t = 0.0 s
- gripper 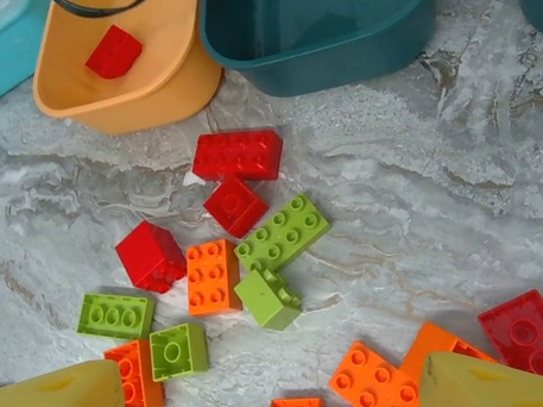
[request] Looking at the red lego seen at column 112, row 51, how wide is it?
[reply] 36 mm
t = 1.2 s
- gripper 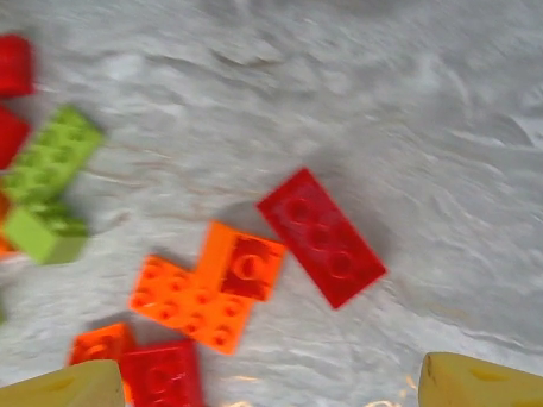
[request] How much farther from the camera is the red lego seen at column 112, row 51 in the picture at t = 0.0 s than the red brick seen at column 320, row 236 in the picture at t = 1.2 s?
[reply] 203 mm
